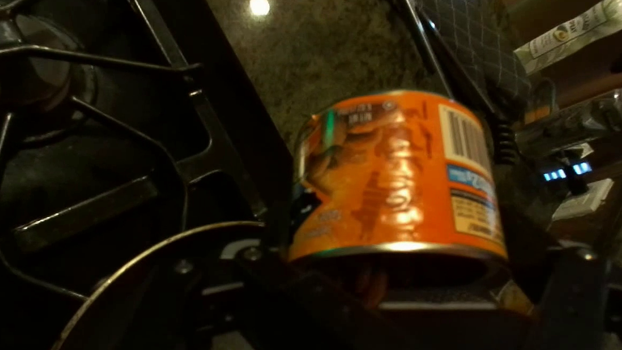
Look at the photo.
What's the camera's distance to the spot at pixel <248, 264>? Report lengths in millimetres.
111 millimetres.

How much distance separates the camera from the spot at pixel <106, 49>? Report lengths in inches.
12.3 inches.

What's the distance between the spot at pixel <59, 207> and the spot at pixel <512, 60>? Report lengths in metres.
0.650 metres.

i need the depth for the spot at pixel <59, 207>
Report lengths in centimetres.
25.5 centimetres.

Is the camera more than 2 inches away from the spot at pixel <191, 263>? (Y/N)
Y.

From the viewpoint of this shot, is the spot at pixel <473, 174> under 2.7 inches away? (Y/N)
N.

